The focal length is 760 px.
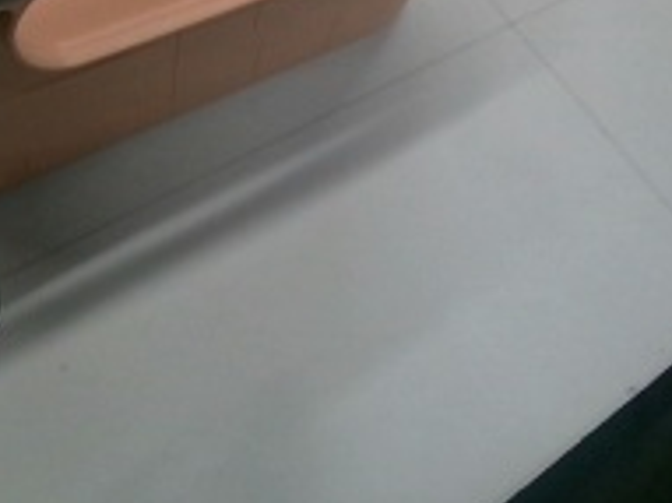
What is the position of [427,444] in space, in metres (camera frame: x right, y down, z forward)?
(0.021, 0.044, 0.175)

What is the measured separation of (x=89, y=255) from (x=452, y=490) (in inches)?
3.86

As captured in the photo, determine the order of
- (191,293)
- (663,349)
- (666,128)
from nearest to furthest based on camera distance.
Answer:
(191,293) < (663,349) < (666,128)

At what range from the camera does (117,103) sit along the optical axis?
170 millimetres

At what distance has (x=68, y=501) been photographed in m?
0.154

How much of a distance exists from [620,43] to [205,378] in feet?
0.544

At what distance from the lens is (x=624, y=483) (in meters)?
0.189

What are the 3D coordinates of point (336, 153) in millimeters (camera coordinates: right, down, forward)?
(0, -26, 199)

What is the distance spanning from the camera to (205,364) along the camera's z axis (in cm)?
17.1

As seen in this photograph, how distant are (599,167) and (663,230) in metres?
0.024

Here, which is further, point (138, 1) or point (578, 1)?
point (578, 1)

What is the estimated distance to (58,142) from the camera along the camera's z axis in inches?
6.74

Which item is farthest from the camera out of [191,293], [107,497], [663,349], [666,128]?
[666,128]

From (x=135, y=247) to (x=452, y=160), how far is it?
0.087 meters

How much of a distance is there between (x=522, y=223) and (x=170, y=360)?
98 mm

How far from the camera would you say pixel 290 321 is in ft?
0.587

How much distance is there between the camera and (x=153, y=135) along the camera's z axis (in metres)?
0.190

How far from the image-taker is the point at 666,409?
198mm

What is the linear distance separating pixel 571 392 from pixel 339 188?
7.6 cm

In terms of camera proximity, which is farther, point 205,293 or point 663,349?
point 663,349

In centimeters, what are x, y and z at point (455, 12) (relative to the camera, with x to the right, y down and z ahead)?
(3.6, -7.2, 22.8)

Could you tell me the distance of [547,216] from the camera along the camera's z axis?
8.12 inches
